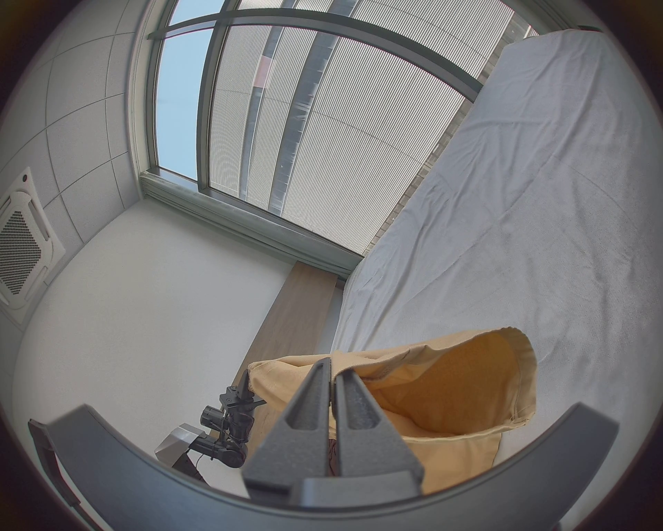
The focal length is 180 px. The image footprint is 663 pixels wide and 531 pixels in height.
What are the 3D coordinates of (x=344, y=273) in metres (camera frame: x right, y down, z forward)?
(0.114, 0.061, 1.535)

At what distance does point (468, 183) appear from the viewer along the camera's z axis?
0.469m

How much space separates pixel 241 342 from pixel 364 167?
1376mm

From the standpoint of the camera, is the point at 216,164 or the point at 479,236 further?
the point at 216,164

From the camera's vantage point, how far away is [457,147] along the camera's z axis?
23.34 inches

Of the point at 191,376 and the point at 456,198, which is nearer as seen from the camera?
the point at 456,198

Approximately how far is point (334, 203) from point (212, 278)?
43.51 inches

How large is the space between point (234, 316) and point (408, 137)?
1594 millimetres

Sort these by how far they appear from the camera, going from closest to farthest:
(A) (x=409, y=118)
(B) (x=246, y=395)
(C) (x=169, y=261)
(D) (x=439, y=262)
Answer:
(B) (x=246, y=395), (D) (x=439, y=262), (A) (x=409, y=118), (C) (x=169, y=261)

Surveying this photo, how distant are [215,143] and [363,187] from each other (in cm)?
128.1

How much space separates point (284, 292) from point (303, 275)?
24.0 centimetres

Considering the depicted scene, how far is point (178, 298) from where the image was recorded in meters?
1.048

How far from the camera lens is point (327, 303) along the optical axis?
137.2cm

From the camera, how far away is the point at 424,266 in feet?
1.853

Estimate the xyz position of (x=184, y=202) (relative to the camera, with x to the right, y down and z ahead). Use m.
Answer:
(-1.383, -0.598, 1.348)

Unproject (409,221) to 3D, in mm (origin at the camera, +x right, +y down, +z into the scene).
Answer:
(396, -226, 841)

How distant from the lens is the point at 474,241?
37.9 cm

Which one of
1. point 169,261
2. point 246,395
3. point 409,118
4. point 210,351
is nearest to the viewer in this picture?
point 246,395

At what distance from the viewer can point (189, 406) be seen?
675mm

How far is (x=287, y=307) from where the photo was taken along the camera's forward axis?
1262mm

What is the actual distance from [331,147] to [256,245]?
3.425ft

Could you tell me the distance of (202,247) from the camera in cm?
138.1

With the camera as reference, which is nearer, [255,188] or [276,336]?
[276,336]
